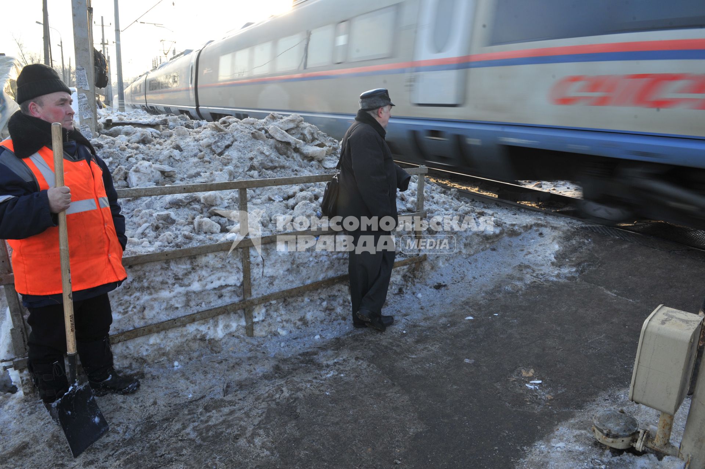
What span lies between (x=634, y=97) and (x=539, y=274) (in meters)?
1.87

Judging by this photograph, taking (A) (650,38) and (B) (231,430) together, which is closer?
(B) (231,430)

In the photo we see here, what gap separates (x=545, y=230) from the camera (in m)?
5.66

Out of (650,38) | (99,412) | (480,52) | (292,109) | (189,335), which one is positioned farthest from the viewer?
(292,109)

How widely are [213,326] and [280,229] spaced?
1.05 meters

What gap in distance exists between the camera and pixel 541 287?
4.66m

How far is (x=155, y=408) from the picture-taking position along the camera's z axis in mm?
2848

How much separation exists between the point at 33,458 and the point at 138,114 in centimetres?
1538

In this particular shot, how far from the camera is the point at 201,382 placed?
10.3 feet

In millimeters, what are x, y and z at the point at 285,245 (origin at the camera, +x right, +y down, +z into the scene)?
(-540, 89, 3854)

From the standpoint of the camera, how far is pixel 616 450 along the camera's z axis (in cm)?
243

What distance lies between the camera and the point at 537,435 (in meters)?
2.61

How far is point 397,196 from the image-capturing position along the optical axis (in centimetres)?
554

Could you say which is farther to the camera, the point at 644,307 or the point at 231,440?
the point at 644,307

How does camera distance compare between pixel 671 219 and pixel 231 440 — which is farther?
pixel 671 219

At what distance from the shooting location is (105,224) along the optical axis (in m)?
2.60

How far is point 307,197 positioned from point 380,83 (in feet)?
10.4

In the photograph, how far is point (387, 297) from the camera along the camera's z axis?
4.52 meters

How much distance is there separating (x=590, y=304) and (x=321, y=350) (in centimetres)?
247

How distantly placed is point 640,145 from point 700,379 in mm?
2665

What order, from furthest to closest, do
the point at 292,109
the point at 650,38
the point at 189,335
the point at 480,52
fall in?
1. the point at 292,109
2. the point at 480,52
3. the point at 650,38
4. the point at 189,335

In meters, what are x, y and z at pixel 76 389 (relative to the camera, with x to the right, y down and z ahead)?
(-1.44, 0.81, 2.49)

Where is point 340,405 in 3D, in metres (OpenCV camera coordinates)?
(-0.07, 1.04, 2.89)
